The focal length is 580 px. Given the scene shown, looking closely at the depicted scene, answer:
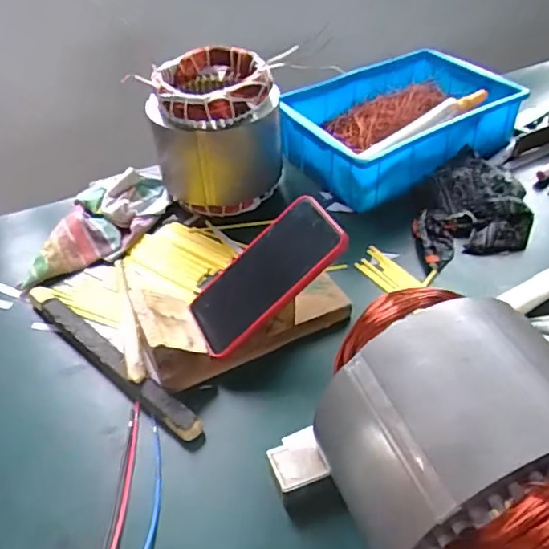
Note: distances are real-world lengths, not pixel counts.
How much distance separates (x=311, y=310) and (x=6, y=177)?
2.561ft

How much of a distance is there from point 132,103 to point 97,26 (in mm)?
132

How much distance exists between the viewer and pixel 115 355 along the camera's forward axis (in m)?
0.554

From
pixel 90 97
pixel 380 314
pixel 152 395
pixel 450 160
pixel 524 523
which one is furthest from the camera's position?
pixel 90 97

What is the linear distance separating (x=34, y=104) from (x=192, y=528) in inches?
33.56

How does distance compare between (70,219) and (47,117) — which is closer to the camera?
(70,219)

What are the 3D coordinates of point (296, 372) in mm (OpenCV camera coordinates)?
(21, 95, 569)

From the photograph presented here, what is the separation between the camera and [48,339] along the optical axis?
0.601 meters

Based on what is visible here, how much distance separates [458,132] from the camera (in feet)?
2.465

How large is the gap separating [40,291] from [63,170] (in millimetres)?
522

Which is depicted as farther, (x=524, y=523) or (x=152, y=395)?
(x=152, y=395)

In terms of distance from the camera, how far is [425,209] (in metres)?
0.712

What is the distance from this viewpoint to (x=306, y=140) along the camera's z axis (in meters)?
0.746

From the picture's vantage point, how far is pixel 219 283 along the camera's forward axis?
579mm

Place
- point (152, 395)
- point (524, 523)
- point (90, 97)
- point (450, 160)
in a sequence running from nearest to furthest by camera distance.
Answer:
point (524, 523) → point (152, 395) → point (450, 160) → point (90, 97)

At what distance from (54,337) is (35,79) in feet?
2.017

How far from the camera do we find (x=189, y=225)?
29.06 inches

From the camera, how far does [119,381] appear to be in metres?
0.544

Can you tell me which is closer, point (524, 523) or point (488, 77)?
point (524, 523)

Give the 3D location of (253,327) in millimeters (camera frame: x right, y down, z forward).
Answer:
(-19, 49, 532)

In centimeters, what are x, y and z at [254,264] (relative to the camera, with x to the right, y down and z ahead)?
(-1.9, -1.0, 57.5)

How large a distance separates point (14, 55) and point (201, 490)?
852 mm

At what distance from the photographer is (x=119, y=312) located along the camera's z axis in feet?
2.024
